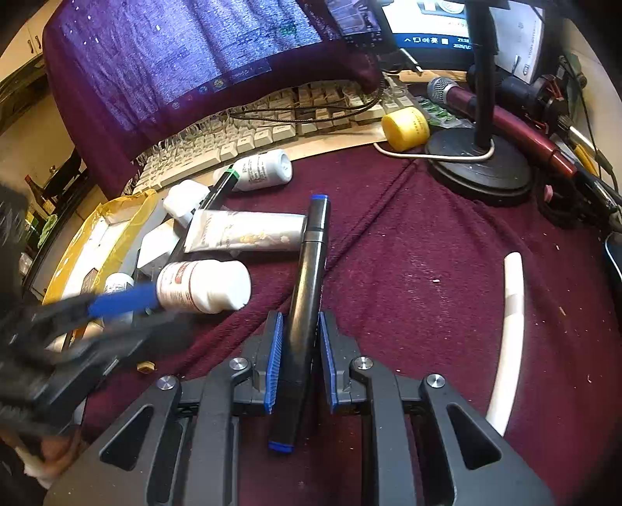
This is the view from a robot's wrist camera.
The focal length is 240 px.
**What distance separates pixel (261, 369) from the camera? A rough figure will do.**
The depth is 8 centimetres.

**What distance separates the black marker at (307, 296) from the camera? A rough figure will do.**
The depth is 12 centimetres.

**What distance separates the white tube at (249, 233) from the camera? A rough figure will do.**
The depth is 16 centimetres.

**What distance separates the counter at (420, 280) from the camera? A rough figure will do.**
The depth is 12 centimetres.

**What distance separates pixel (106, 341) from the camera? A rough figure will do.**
The depth is 7 centimetres.

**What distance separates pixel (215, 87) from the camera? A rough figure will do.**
The depth is 27 centimetres.

